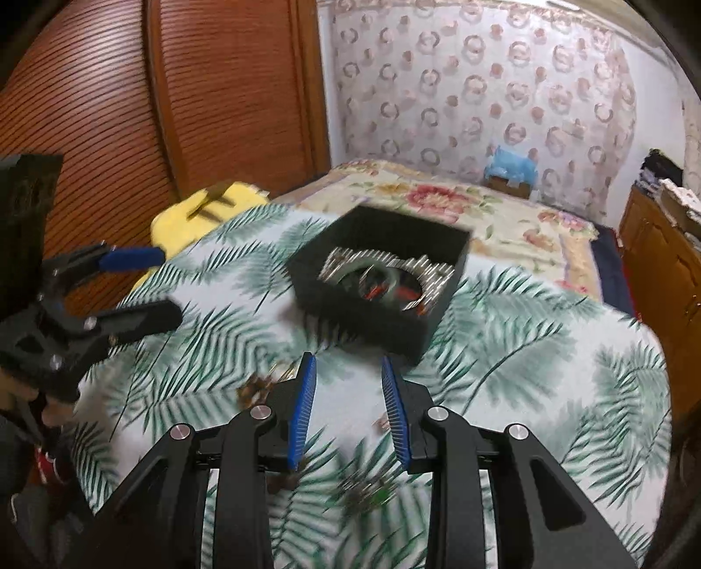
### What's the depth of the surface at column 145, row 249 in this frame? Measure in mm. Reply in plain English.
The depth of the surface at column 145, row 249 is 170 millimeters.

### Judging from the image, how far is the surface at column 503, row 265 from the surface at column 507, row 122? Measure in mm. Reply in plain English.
distance from the surface at column 503, row 265 to the surface at column 507, row 122 is roughly 1822 millimeters

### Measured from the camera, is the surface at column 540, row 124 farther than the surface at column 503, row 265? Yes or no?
Yes

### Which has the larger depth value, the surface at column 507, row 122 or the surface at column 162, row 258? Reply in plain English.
Of the surface at column 507, row 122 and the surface at column 162, row 258, the more remote from the camera is the surface at column 507, row 122.

